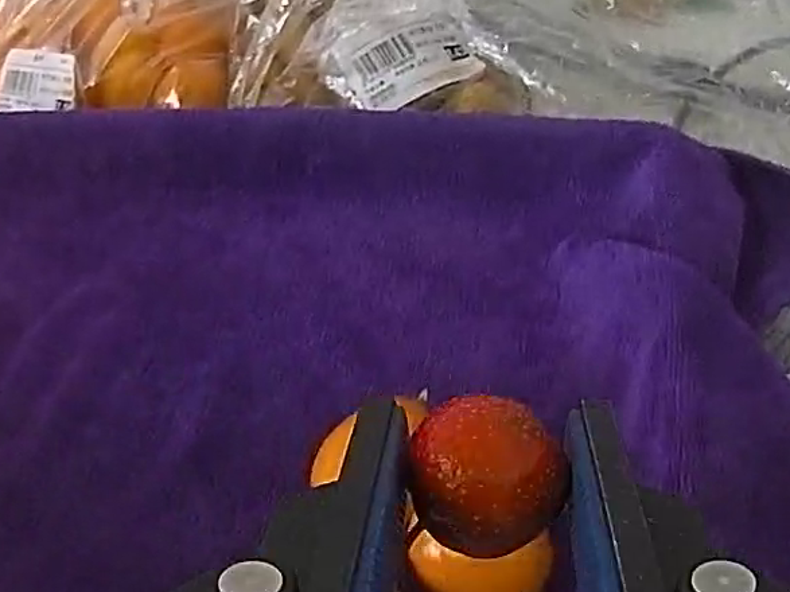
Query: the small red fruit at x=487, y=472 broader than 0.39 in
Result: Yes
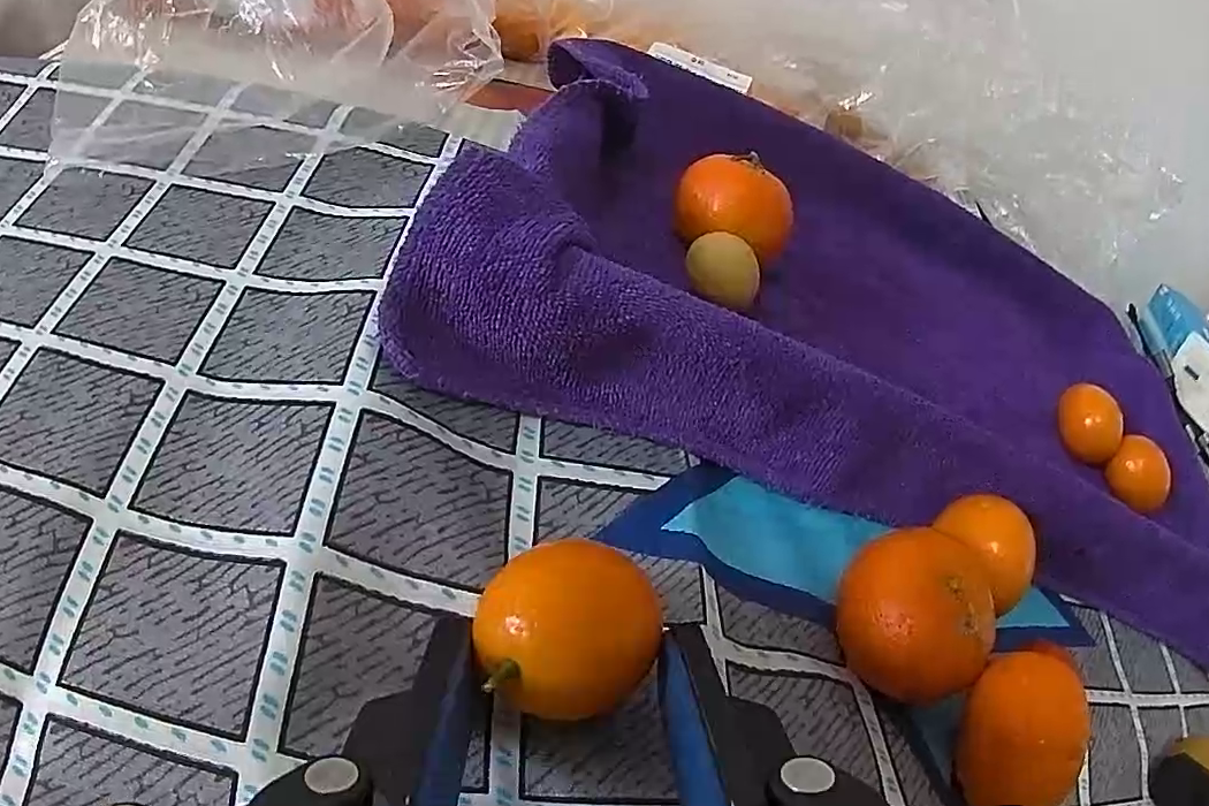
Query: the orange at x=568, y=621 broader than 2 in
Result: No
